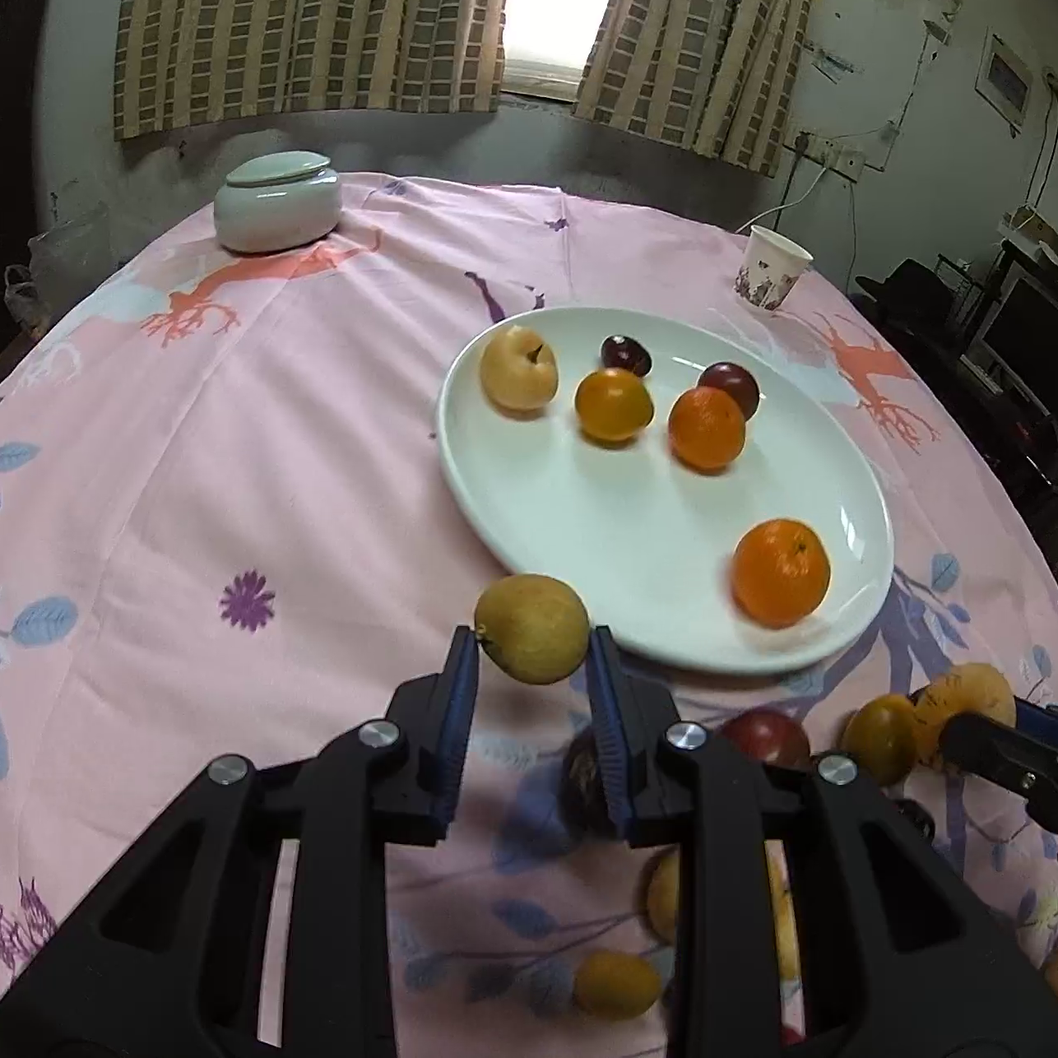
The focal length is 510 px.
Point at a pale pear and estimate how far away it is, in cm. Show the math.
Pixel: (518, 369)
Edges: (479, 364), (559, 378)
Size in the image = √((559 - 479)² + (378 - 364)²) = 81 px
Real size ≈ 4.2 cm
Distance from the camera = focal length · real size / size in the image = 510 · 4.2 / 81 = 26.4 cm
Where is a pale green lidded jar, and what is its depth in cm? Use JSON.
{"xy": [277, 201], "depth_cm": 35.9}
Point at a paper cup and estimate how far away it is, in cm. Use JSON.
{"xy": [771, 269], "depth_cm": 42.1}
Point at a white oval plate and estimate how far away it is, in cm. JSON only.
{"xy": [555, 516], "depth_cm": 23.0}
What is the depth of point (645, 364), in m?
0.302
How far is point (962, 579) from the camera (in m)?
0.254
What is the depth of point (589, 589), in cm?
20.5
